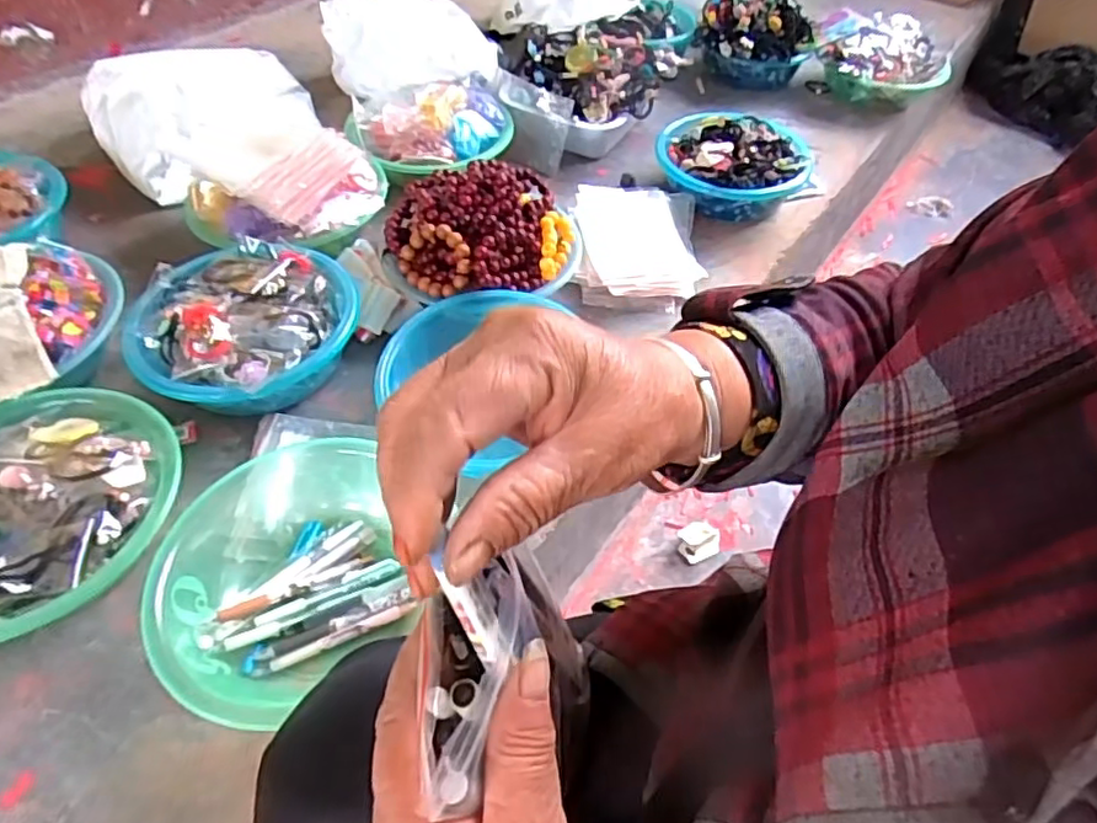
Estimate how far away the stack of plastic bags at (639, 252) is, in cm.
95.5
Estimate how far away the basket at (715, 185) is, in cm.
106.9
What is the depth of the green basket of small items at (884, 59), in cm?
131.7
